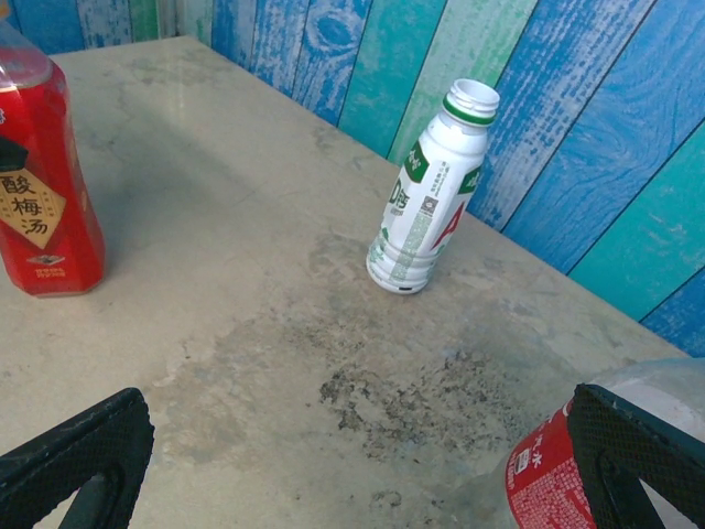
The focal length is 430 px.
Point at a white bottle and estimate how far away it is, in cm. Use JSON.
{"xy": [436, 182], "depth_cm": 33.6}
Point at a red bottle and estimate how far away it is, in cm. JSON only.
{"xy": [52, 247], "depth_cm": 30.3}
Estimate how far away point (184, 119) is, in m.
0.549
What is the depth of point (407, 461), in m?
0.317
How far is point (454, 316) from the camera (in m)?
0.427
